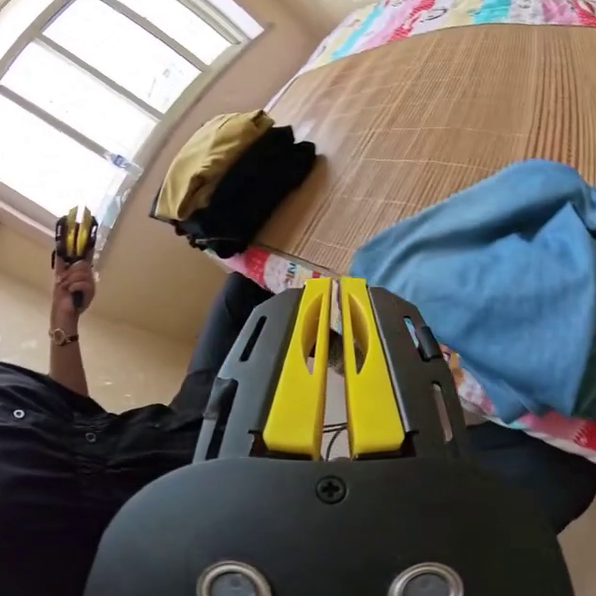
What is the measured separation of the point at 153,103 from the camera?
4.407ft

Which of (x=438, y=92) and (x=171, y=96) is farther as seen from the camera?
(x=171, y=96)

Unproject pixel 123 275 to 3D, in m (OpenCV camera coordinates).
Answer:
(-1.133, -0.130, 1.519)

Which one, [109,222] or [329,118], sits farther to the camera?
[109,222]

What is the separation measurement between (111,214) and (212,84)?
3.366 feet

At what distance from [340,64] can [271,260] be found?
0.92 meters

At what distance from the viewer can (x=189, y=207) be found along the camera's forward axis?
564 mm

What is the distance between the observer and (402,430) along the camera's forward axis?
0.06 meters

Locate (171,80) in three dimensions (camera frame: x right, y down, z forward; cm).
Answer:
(-92.2, -144.6, 132.6)

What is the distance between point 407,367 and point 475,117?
522 mm

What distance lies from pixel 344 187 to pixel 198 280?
1.52m

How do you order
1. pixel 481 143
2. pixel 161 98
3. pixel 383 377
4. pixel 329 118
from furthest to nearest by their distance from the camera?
pixel 161 98, pixel 329 118, pixel 481 143, pixel 383 377

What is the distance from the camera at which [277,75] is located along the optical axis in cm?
144.4

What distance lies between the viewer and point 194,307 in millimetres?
1861

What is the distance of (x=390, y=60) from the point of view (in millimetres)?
588

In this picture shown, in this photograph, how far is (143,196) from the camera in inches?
56.18

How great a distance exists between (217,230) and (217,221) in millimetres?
21

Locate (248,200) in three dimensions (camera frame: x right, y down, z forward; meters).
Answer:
(-0.123, -0.235, 0.614)

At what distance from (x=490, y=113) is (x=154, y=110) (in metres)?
1.90

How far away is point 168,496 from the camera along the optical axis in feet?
0.15

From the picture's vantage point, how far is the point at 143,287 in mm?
1619

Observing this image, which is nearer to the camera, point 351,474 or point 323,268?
point 351,474

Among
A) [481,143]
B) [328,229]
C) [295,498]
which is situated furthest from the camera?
[328,229]
